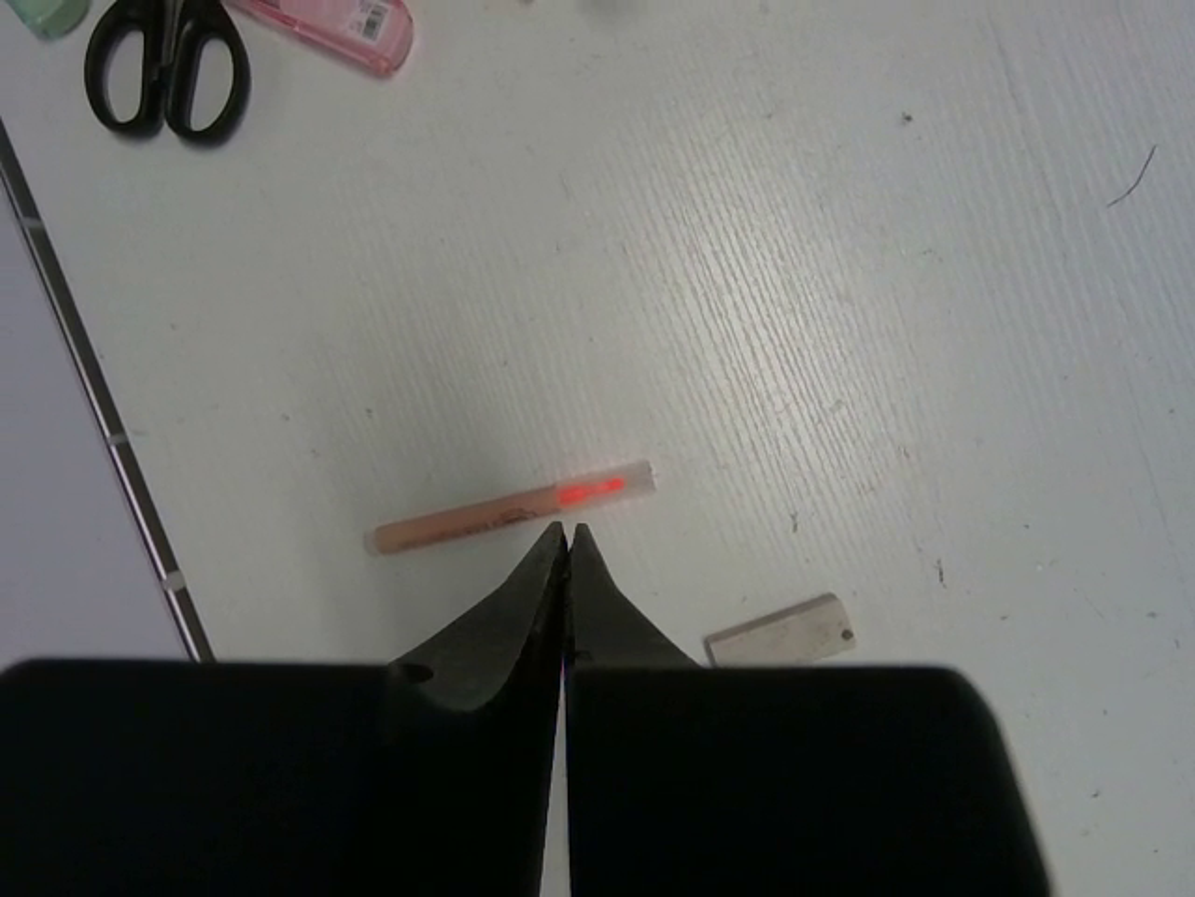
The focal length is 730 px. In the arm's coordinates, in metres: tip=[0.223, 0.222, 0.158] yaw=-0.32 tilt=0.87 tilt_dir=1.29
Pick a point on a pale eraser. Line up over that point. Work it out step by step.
Pale eraser: at (803, 634)
Where the gripper would land: (597, 493)
Error right in the image ≈ 0.081 m
Error up in the image ≈ -0.053 m
Image right, in the arm's axes = (cos(yaw), sin(yaw)) = (cos(-0.32), sin(-0.32)) = (0.949, -0.315)
Image up, in the arm's axes = (-sin(yaw), cos(yaw)) = (0.315, 0.949)
Move = error right × image right + error up × image up = 0.081 × (0.949, -0.315) + (-0.053) × (0.315, 0.949) = (0.060, -0.076) m
Target = tip + move = (0.223, 0.222) + (0.060, -0.076) = (0.283, 0.146) m
Distance to move = √(0.060² + (-0.076)²) = 0.097 m
Lined up already (within 0.02 m)? 0.097 ≥ 0.02, so no
